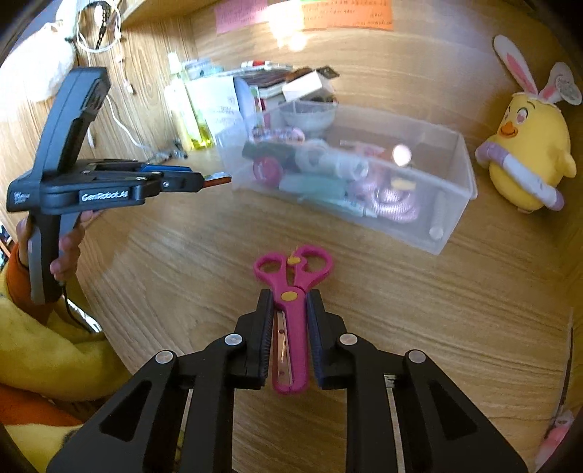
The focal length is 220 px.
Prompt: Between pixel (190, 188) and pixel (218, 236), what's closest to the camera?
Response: Should be pixel (190, 188).

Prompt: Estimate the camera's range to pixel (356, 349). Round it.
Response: Depth: 7 cm.

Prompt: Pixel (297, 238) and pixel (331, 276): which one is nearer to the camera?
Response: pixel (331, 276)

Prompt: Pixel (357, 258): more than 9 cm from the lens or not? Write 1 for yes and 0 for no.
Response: 1

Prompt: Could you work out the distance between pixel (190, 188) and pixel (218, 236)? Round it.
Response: Around 6 cm, point to point.

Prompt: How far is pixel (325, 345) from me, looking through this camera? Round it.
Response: 8 cm, roughly.

